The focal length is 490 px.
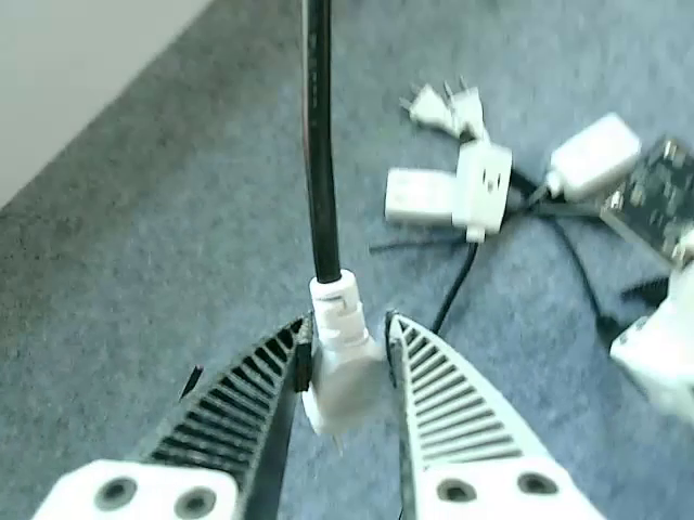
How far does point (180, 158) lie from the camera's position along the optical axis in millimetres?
396

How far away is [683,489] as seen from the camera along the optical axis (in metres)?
0.272

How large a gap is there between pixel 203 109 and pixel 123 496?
377 mm

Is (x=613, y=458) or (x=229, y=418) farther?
(x=613, y=458)

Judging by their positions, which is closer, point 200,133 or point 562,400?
point 562,400

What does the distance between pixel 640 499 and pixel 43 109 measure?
0.492 m

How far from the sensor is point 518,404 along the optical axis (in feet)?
0.987

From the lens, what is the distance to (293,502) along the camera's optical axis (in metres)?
0.307

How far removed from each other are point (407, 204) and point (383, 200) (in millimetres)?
29

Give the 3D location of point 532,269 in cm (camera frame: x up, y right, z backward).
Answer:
(-0.5, 12.2, -32.2)

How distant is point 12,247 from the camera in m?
0.404

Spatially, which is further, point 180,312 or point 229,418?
point 180,312

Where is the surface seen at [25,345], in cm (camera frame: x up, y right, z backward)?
(-6.4, -24.7, -37.7)

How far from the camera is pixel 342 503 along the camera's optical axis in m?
0.302

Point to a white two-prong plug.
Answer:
(338, 374)

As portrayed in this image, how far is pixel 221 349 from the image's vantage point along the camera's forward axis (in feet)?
1.137

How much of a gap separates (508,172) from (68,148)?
358mm

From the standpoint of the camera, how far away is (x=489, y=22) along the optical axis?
0.374 m
